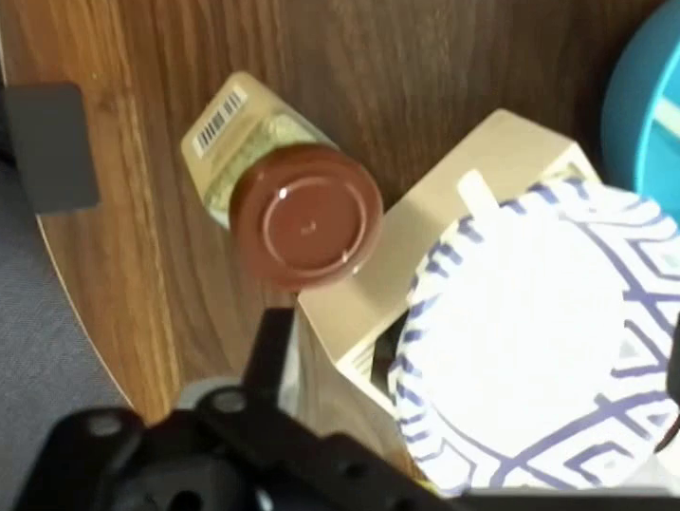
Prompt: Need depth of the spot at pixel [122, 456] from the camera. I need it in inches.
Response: 3.9 in

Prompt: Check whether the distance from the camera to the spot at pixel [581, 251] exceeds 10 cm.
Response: yep

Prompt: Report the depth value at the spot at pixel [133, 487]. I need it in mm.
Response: 102 mm

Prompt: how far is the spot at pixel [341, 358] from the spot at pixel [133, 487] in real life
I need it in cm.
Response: 17.9 cm

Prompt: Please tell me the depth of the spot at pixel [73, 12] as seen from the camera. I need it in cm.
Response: 25.4 cm

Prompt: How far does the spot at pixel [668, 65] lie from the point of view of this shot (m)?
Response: 0.271 m

